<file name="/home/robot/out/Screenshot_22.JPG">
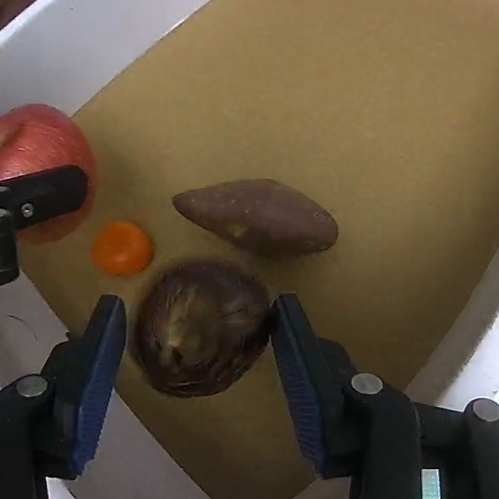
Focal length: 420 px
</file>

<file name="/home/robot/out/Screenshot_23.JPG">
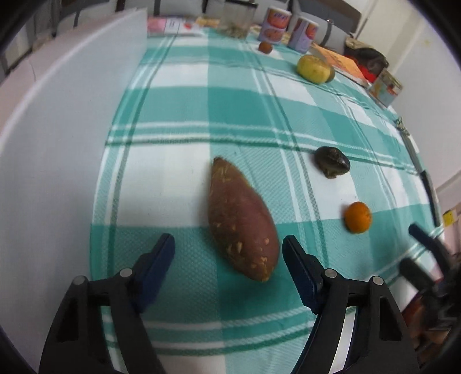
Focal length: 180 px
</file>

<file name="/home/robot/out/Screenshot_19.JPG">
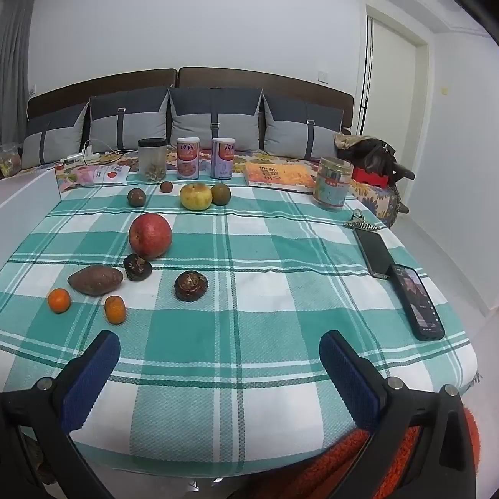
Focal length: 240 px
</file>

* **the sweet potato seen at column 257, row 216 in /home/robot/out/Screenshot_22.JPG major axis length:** 7.6 centimetres
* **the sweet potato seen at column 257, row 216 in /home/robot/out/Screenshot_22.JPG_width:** 3.9 centimetres
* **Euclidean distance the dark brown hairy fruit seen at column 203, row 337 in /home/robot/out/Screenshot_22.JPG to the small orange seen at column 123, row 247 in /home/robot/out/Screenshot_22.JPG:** 12.8 centimetres
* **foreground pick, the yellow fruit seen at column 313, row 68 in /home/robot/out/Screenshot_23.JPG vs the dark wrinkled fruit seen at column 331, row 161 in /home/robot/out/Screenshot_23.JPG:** the dark wrinkled fruit
